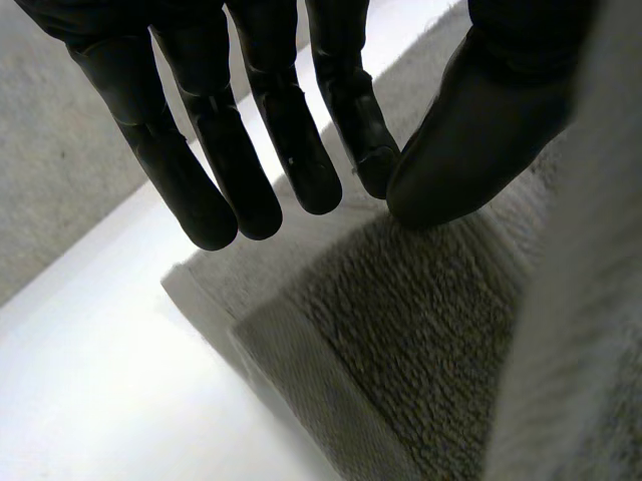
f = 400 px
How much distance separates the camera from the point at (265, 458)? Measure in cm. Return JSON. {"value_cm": 14.3}
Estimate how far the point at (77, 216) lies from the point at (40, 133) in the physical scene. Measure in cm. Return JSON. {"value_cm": 12.1}
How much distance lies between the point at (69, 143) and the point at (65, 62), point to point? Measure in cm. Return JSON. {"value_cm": 10.7}
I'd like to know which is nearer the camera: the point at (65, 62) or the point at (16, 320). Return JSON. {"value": "point at (16, 320)"}
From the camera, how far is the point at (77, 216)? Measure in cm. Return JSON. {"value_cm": 57.3}
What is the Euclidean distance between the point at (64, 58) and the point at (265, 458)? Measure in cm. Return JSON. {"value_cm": 60.0}
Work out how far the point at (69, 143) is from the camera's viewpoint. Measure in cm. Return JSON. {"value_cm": 54.9}
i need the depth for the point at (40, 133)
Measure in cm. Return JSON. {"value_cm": 52.8}
